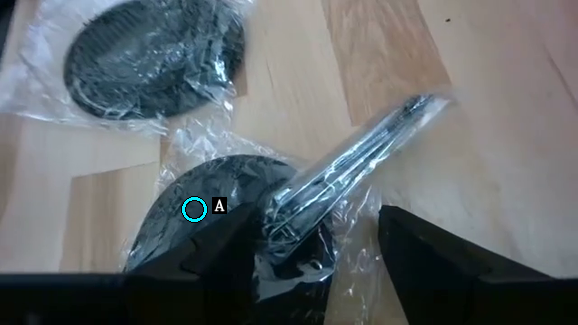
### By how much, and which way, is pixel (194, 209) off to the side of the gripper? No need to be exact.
left 5 centimeters

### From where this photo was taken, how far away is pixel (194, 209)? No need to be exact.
around 11 centimeters

